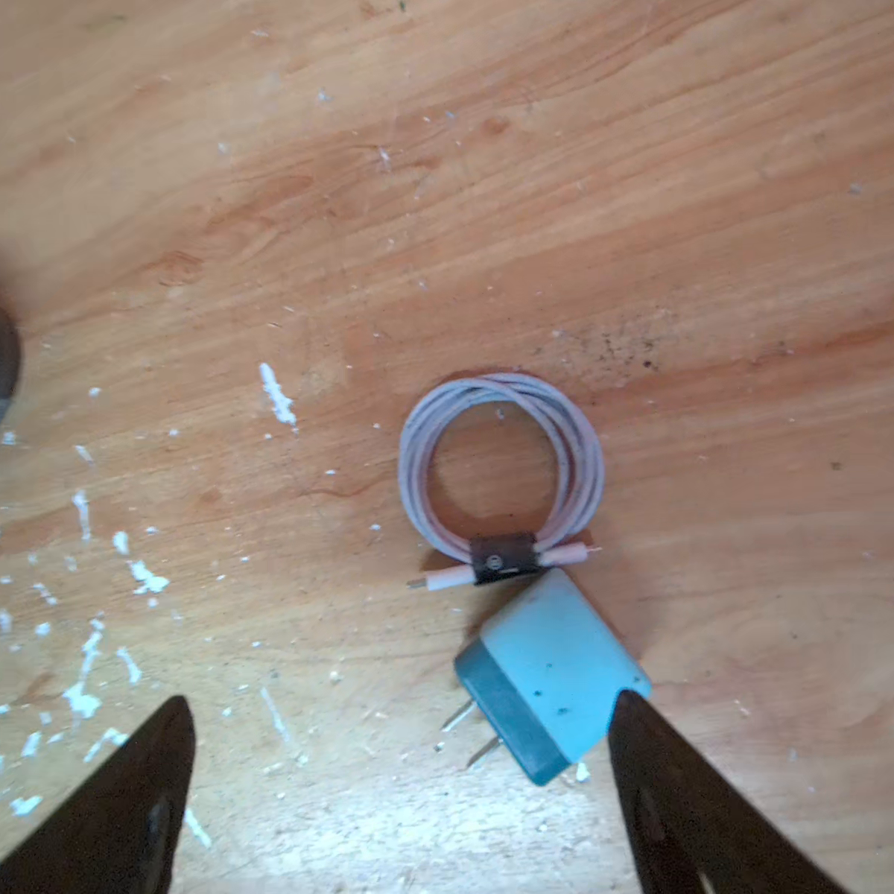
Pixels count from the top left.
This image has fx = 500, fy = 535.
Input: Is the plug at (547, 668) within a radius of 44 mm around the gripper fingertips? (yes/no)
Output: no
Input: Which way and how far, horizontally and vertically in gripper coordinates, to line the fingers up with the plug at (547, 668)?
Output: right by 41 mm; down by 35 mm
